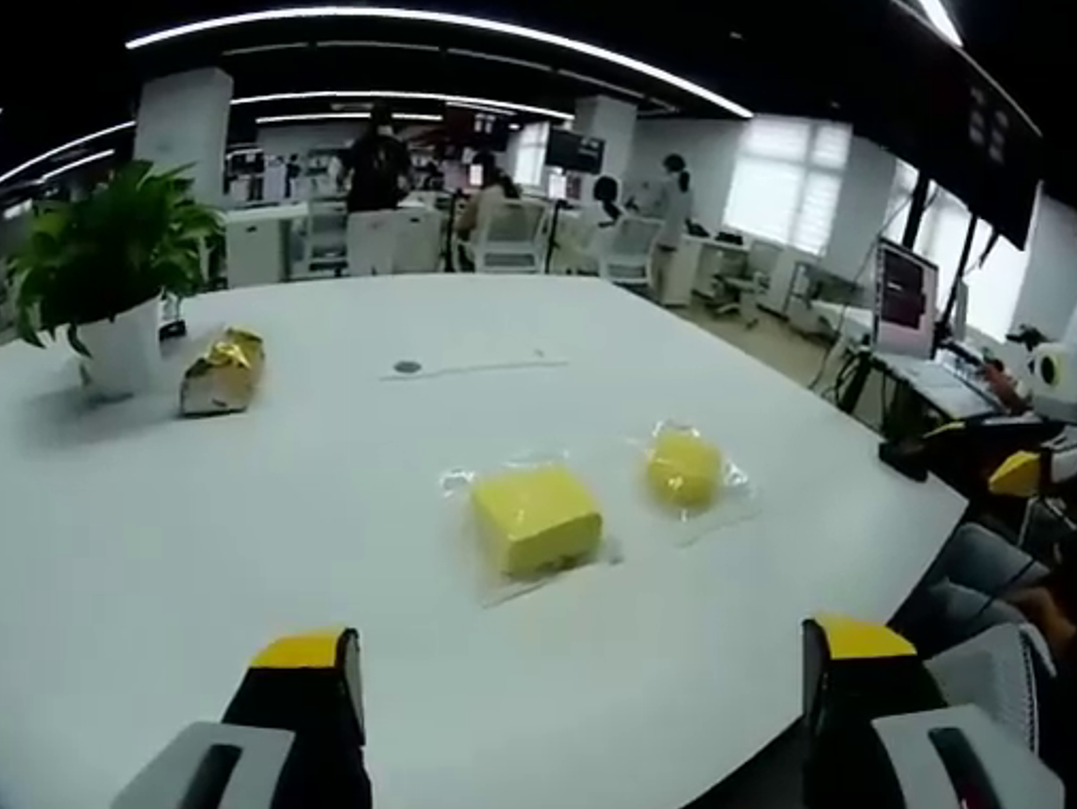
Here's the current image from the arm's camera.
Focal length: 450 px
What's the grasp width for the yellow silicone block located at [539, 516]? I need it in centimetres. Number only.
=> 9.2
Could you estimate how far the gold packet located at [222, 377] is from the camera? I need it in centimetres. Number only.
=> 40.6
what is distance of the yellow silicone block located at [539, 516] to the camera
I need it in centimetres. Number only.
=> 33.5
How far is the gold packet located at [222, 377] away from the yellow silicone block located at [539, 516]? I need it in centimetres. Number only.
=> 41.9
